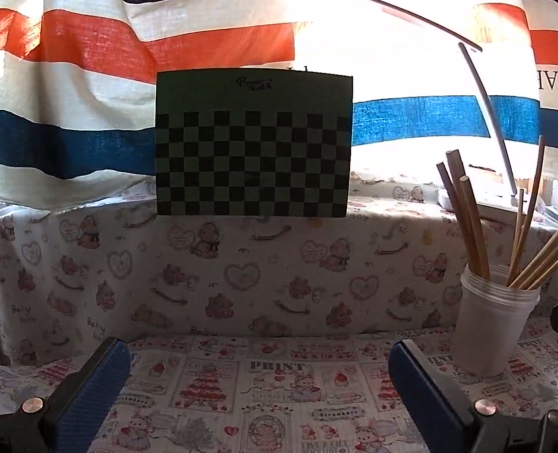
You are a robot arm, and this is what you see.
Depth reading at the point at [378, 178]? Tell me briefly. -> The point at [378, 178] has a depth from the camera of 416 millimeters.
In this photo, does the point at [297, 218] lie less than 100 millimeters from the point the shot was taken from? Reply YES or NO. -> NO
Find the depth of the point at [303, 237]. Tell me briefly. -> The point at [303, 237] has a depth from the camera of 302 millimeters.
How far into the scene is the point at [218, 348], counting from the camera? Tell me briefly. -> The distance between the lens and the point at [218, 348] is 297 millimeters.
Say the depth of the point at [67, 39]. Tell me briefly. -> The z-distance from the camera to the point at [67, 39] is 227 millimeters.
